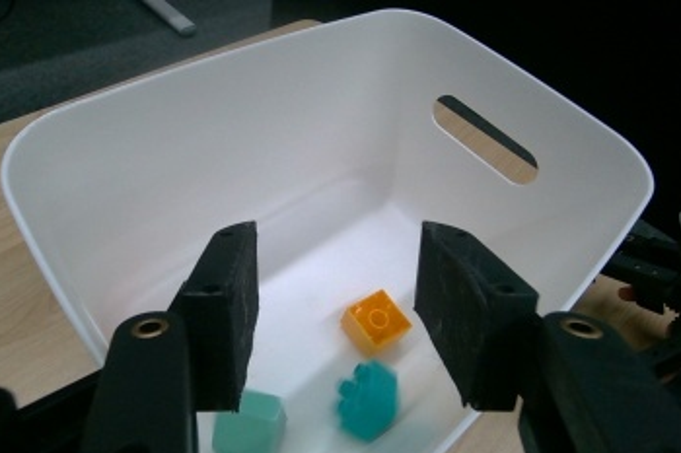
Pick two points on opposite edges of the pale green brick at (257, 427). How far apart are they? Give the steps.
Actual size ~ 3.6 cm
Opposite edges: (215, 427), (283, 427)
Size in pixels = 283 - 215 = 68 px
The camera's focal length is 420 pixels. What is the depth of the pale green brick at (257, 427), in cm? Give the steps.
Depth = focal length * actual size / size in pixels = 420 * 3.6 / 68 = 22.2 cm
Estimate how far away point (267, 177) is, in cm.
30.0
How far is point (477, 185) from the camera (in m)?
0.294
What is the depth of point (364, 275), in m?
0.316
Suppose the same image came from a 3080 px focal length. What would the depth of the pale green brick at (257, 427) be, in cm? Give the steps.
Depth = focal length * actual size / size in pixels = 3080 * 3.6 / 68 = 163.1 cm
